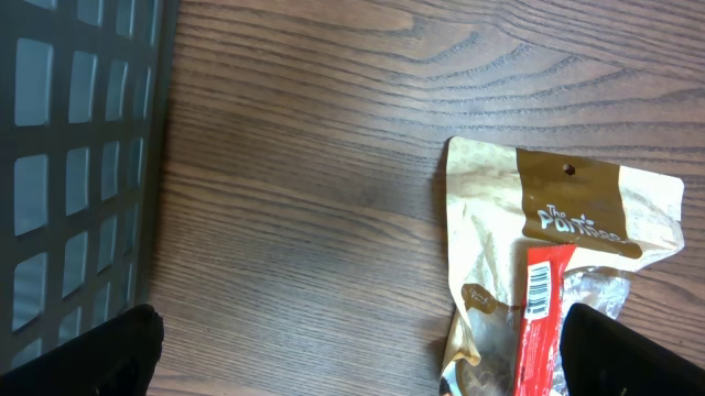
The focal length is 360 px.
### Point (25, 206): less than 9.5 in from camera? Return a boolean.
True

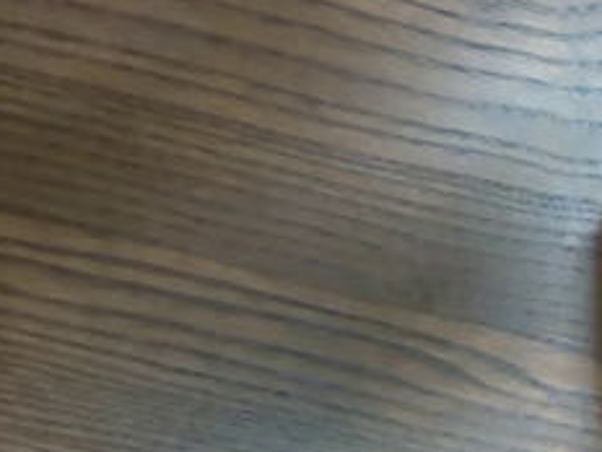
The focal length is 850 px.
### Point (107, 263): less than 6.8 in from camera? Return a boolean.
False

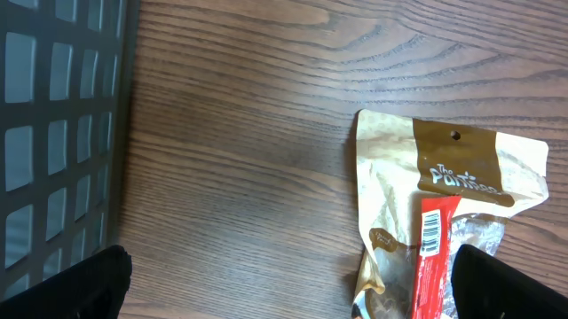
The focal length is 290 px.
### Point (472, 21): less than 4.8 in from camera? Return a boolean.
False

